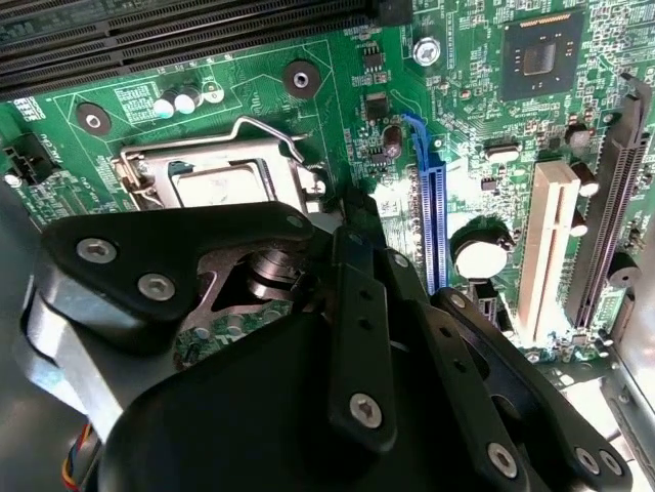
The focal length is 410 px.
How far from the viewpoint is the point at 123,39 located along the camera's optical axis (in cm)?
11.5

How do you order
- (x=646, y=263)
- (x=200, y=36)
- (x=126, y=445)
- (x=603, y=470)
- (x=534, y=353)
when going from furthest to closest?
(x=534, y=353) > (x=646, y=263) > (x=200, y=36) > (x=603, y=470) > (x=126, y=445)

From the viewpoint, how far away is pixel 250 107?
131 millimetres

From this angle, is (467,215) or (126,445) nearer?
(126,445)

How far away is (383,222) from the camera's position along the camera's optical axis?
0.156 metres

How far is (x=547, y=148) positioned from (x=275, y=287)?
0.323 feet

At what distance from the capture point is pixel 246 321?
0.196 m

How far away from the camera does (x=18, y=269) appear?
165 millimetres

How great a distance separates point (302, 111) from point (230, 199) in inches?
1.61

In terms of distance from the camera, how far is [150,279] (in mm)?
75

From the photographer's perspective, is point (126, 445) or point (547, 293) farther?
point (547, 293)

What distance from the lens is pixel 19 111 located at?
136 millimetres

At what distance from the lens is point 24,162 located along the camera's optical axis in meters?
0.139

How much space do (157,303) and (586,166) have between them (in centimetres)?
13.6

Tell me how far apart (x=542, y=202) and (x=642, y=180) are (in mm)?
38

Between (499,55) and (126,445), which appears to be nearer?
(126,445)

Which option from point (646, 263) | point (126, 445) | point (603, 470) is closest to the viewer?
point (126, 445)

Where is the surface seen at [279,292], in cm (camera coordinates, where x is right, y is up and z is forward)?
(-1.3, -1.3, 11.1)

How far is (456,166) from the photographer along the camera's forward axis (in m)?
0.138

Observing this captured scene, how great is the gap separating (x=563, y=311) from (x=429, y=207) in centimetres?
9.0

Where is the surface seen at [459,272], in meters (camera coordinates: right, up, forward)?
(0.053, -0.011, 0.160)

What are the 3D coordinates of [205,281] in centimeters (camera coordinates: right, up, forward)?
(-2.8, -0.9, 9.3)

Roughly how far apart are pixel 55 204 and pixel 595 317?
0.769 ft
